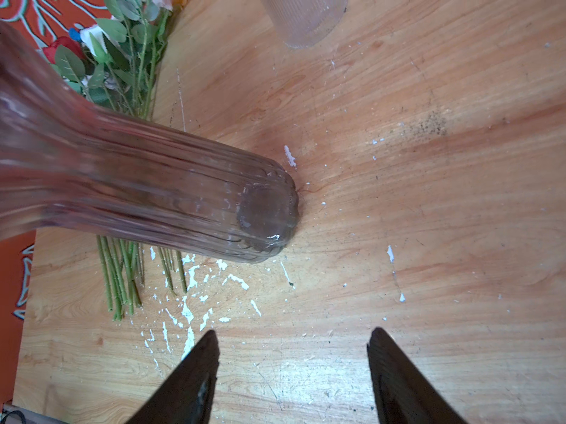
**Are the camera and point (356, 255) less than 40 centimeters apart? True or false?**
True.

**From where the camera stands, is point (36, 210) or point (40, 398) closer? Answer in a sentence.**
I'd say point (36, 210).

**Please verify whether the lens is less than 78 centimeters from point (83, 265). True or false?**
True.

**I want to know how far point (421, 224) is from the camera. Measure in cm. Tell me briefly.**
18.7 centimeters, roughly.

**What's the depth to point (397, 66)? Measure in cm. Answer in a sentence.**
That's 21.4 centimeters.

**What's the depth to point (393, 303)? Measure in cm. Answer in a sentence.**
I'd estimate 19.1 centimeters.

